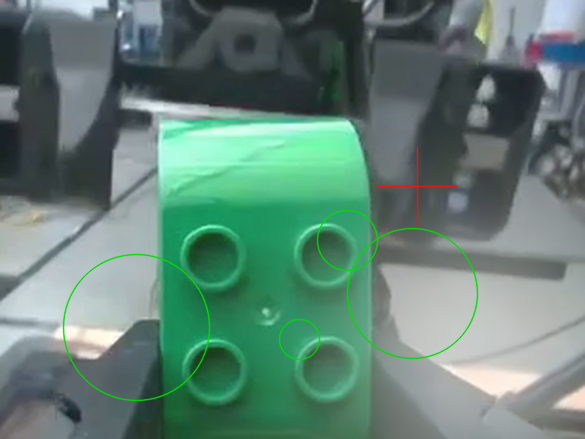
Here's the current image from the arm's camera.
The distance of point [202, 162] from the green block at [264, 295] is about 2.2 cm.
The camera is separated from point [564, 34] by 601.9 cm.
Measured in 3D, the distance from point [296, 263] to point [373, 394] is 2.2 cm.
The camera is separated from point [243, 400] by 8.9 cm.
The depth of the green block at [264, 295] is 9.0 cm.
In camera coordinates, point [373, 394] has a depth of 9.0 cm.
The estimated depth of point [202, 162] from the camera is 9.2 cm.
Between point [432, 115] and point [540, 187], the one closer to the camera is point [432, 115].
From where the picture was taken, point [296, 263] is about 8.9 cm away.
